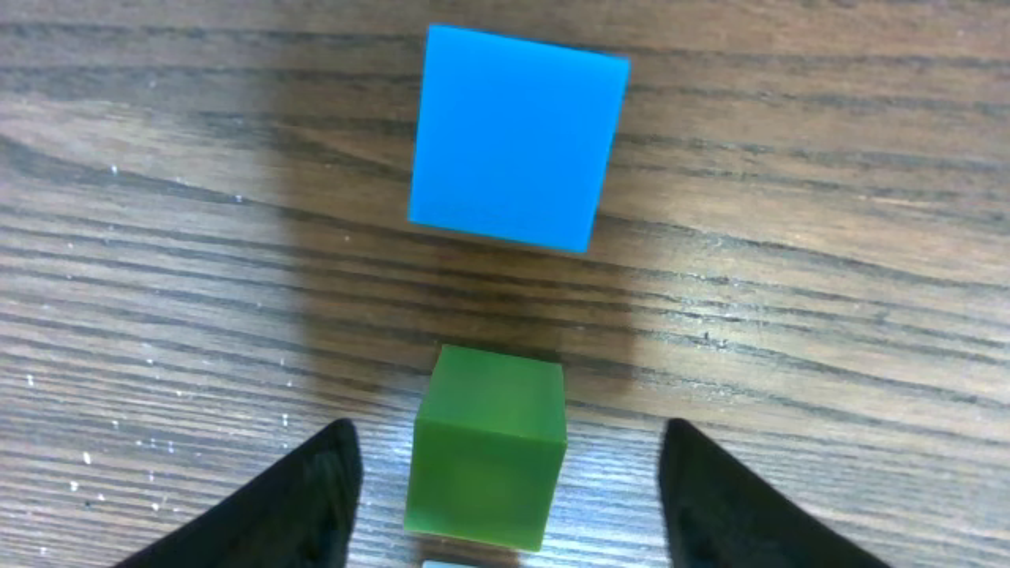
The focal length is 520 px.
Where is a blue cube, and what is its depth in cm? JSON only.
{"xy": [521, 97], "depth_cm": 6.8}
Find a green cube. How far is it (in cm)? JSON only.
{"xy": [490, 426], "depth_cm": 8.8}
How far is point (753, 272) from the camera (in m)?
0.101
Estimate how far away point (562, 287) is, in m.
0.104
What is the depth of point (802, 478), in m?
0.118
